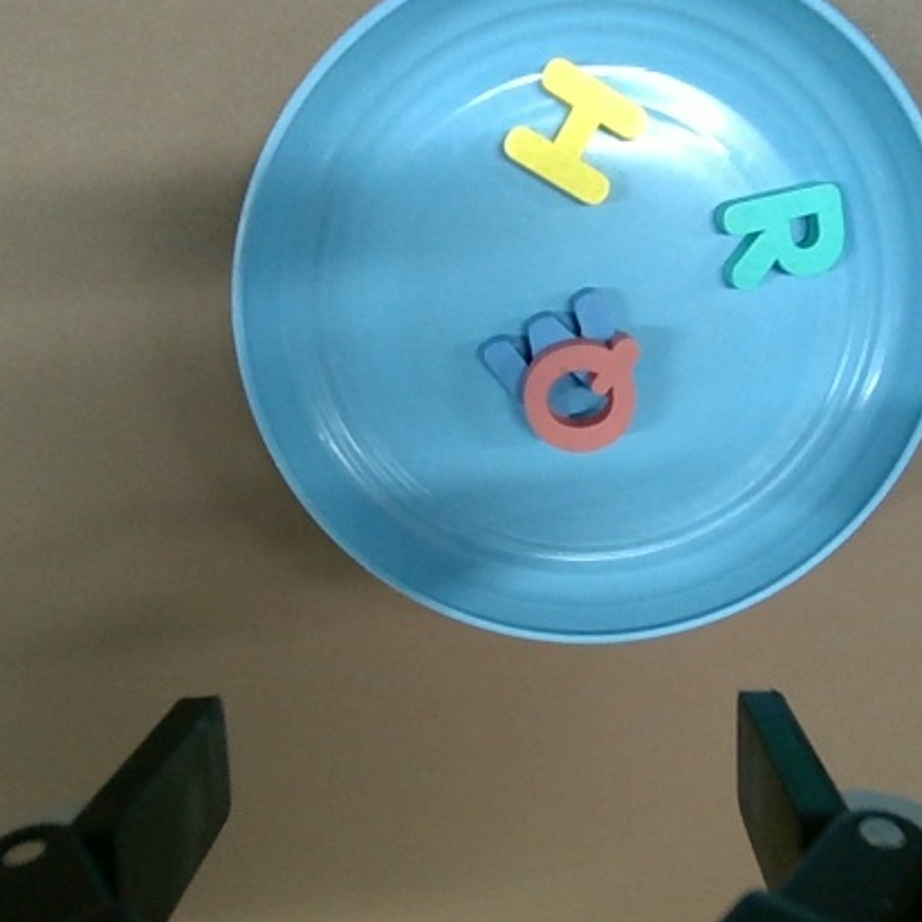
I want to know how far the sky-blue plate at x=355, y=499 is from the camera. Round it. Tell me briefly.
Looks like 26 cm.

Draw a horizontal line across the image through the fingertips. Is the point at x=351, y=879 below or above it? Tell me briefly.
In the image, the point at x=351, y=879 is below the fingertips.

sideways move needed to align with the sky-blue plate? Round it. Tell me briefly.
It comes to 4 cm left.

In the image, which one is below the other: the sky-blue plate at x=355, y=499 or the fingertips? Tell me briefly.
The fingertips appear below the sky-blue plate at x=355, y=499 in the image.

